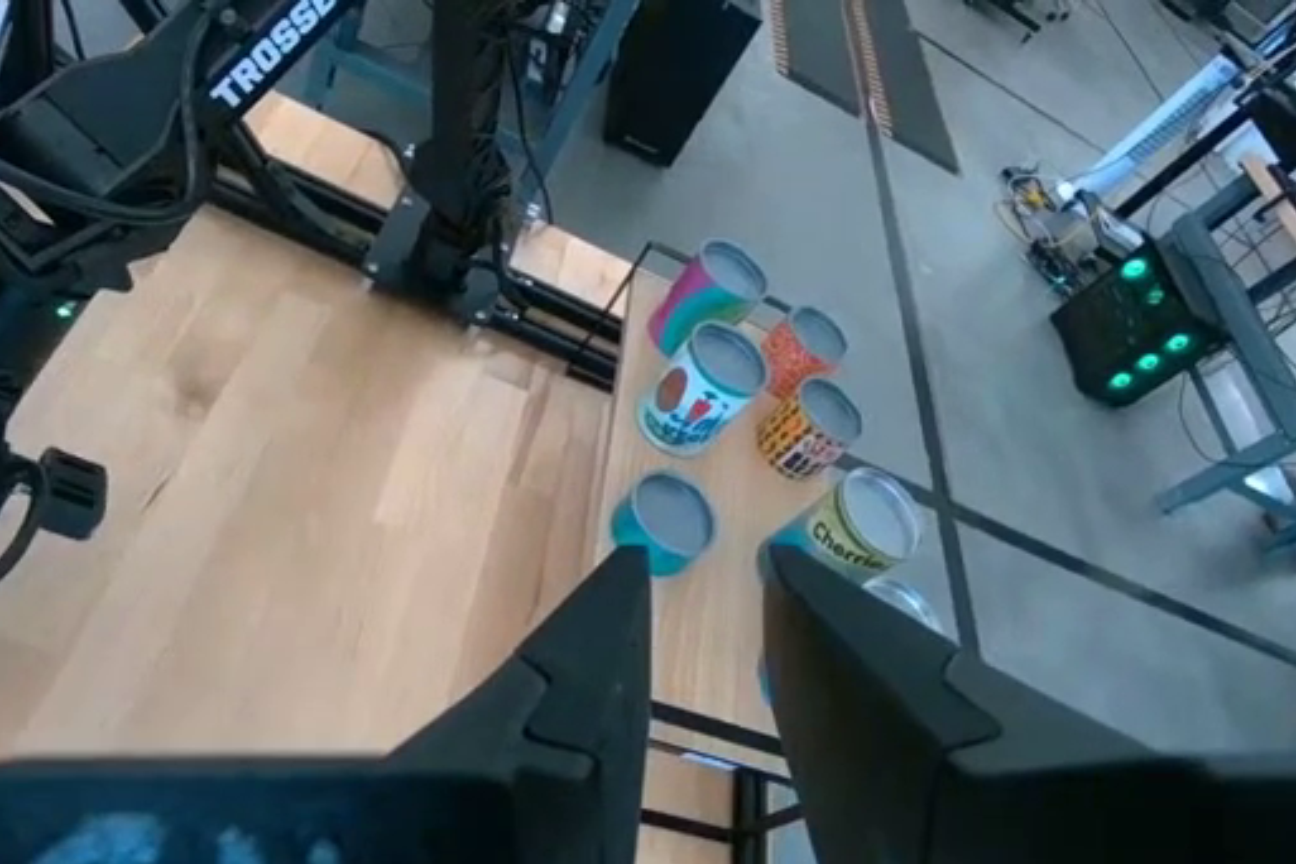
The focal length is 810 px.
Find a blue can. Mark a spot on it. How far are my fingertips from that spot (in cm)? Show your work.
Where the fingertips would meet: at (696, 585), depth ≈ 10.9 cm
Blue can: at (660, 514), depth ≈ 52.9 cm
Ahead = object depth - fingertip depth = 52.9 - 10.9 = 42.0 cm
Right of the fingertips ≈ 1.8 cm
Down from the fingertips ≈ 2.5 cm
Distance = sqrt(ahead^2 + right^2 + down^2) = sqrt(42.0^2 + 1.8^2 + 2.5^2) = 42.1 cm
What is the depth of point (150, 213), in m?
0.369
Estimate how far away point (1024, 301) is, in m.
3.721
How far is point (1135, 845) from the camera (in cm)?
4.1
